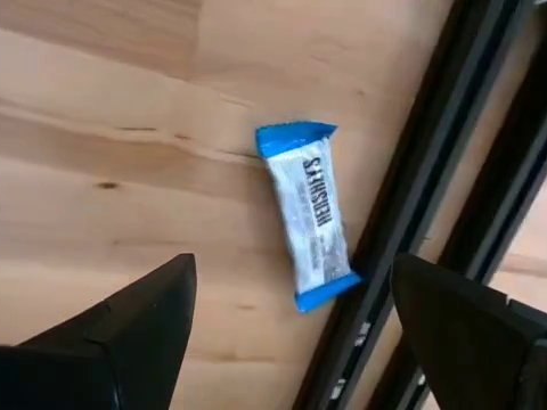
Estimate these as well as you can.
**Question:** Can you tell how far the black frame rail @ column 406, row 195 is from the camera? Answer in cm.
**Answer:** About 17.7 centimetres.

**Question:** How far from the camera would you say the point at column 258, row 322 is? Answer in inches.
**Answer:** Estimated at 7.7 inches.

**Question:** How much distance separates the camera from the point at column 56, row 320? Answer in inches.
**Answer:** 6.5 inches, roughly.

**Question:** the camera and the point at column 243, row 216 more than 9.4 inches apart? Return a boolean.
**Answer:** false

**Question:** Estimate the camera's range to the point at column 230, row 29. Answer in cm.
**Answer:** The point at column 230, row 29 sits about 14.2 centimetres away.

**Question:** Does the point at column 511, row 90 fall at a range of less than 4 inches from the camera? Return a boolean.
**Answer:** false

